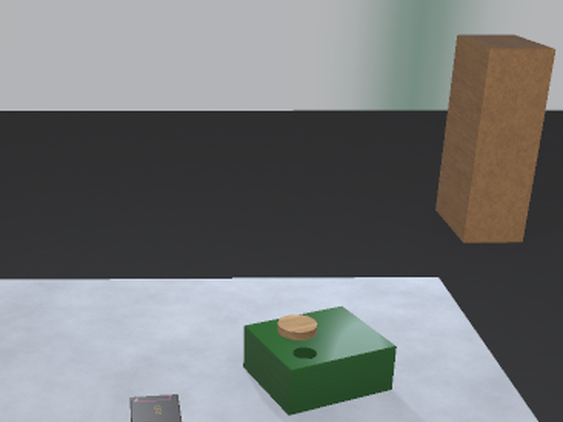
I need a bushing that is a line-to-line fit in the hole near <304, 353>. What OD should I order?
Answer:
0.019m
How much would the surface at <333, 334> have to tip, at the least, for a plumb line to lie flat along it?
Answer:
90°
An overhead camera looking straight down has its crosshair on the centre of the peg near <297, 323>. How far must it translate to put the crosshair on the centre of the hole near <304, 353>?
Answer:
0.038m
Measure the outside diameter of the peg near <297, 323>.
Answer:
0.032m
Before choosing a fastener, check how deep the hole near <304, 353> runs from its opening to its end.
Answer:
0.010m
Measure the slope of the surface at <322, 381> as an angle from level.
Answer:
90°
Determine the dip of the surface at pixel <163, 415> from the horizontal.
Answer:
0°
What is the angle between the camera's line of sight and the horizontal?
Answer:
19°
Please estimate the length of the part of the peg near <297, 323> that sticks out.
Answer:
0.007m
